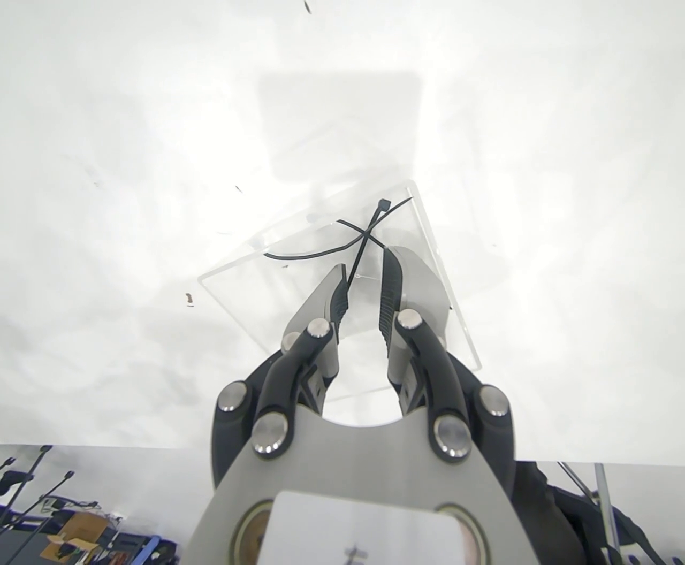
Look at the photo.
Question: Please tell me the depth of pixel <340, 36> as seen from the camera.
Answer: Somewhere near 8.9cm.

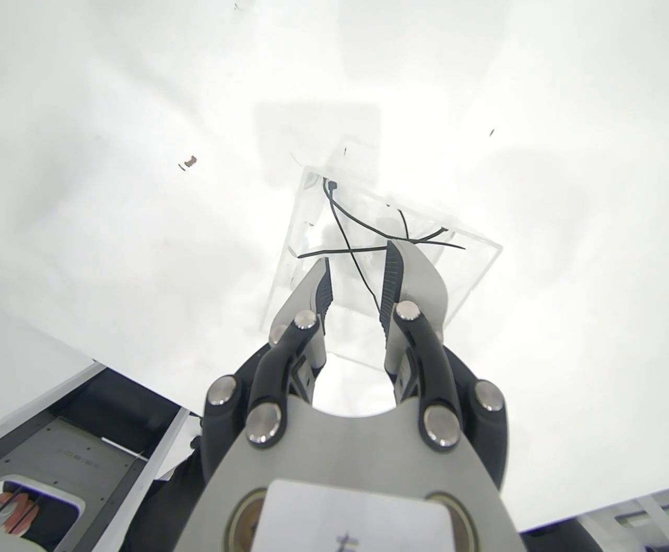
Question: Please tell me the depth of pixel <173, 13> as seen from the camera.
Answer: Somewhere near 10.9cm.

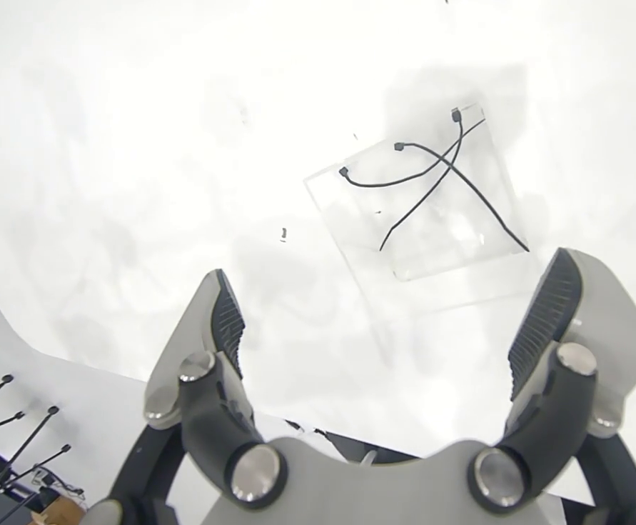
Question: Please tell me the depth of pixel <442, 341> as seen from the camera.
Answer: Somewhere near 21.9cm.

